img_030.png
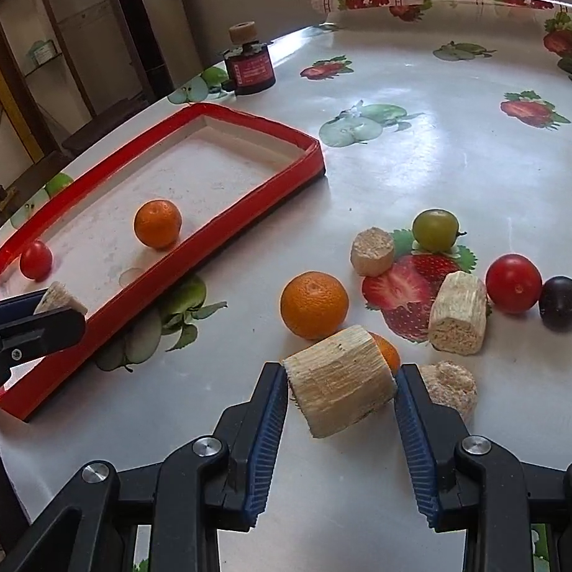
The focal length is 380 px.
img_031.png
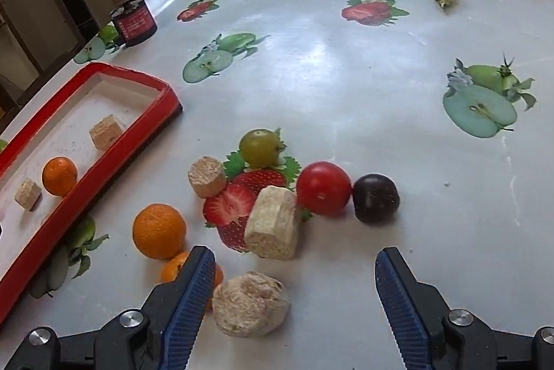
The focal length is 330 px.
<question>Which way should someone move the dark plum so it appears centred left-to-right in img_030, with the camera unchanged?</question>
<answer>left</answer>
